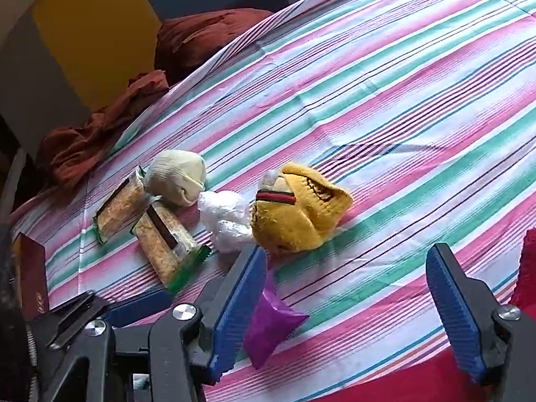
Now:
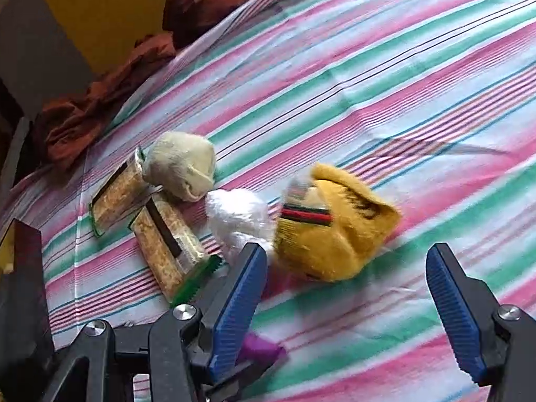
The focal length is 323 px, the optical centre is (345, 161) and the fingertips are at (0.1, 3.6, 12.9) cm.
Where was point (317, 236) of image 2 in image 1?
[284, 212]
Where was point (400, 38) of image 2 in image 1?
[358, 65]
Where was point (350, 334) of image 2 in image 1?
[316, 299]
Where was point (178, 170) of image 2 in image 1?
[175, 178]
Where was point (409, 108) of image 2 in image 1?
[362, 121]
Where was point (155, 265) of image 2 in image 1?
[154, 258]
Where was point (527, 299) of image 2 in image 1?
[464, 263]
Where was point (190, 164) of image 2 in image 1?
[185, 173]
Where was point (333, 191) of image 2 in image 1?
[297, 180]
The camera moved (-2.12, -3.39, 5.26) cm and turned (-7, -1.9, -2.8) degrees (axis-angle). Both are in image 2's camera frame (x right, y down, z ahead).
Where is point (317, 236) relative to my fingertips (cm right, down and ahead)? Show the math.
Match in image 1: (284, 212)
Lens distortion: small
Without the rotation = (284, 212) rotated by (7, 1.9, 2.8) degrees = (294, 169)
Shift in y = 169 - 236 = -67 px
Pixels from centre = 169 - 161 = 8 px
Depth = (focal length * move down - pixels from centre * move ahead) / shift = (323 * (-3.39) - 8 * 5.26) / (-67) = (-1094.97 - 42.08) / (-67) = -1137.05 / (-67) = 17.0 cm
Right of the camera = (x - centre x) * depth / focal length = (317 - 345) * 17.0 / 323 = -1.5 cm
Down from the camera = (y - centre y) * depth / focal length = (236 - 161) * 17.0 / 323 = 3.9 cm
From the fingertips = (right, down, depth) - fingertips = (-1.5, 3.9, 17.0) - (0.1, 3.6, 12.9) = (-1.6, 0.3, 4.1) cm
Between the fingers? no
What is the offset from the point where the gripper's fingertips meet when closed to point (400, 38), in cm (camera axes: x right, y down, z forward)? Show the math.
Match in image 1: (358, 65)
Lens distortion: too large to triangulate
Depth by eye ~ 29.9 cm
Right of the camera ~ 5.4 cm
Down from the camera ~ -12.2 cm
From the fingertips = (right, down, depth) - fingertips = (5.4, -12.2, 29.9) - (0.1, 3.6, 12.9) = (5.3, -15.8, 17.0) cm
Between the fingers? no
